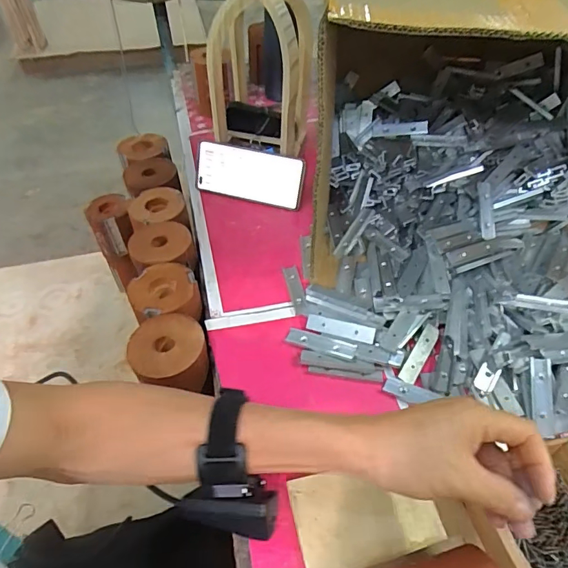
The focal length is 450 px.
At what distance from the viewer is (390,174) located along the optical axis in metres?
0.621

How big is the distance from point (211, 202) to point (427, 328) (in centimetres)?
37.1

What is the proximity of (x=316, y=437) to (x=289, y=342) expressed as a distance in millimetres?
204

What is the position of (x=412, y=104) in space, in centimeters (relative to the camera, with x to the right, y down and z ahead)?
(19.3, -26.9, 65.8)

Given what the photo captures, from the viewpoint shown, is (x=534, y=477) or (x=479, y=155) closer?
(x=534, y=477)

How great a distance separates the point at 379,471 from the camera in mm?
288

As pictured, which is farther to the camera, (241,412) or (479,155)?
(479,155)

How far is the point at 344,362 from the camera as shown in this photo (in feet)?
1.573

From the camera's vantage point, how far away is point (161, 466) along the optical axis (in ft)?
1.037

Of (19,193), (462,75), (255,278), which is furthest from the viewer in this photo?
(19,193)

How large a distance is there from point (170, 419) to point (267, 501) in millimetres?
96

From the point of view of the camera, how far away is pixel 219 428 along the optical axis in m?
0.317

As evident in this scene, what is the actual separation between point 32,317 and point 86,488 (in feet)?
1.142

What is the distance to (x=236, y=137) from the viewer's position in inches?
28.50

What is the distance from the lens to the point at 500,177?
0.598m

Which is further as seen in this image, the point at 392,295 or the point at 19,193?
the point at 19,193

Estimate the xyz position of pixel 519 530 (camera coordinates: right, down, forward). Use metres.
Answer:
(0.153, 0.160, 0.287)

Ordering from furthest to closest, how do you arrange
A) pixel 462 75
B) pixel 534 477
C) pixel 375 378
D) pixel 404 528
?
pixel 462 75
pixel 375 378
pixel 404 528
pixel 534 477

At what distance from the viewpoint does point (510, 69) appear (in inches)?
25.79

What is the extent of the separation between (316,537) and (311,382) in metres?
0.150

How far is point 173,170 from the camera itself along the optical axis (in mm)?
686

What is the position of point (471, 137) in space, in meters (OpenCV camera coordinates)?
(0.270, -0.210, 0.630)

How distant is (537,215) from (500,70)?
0.785 feet
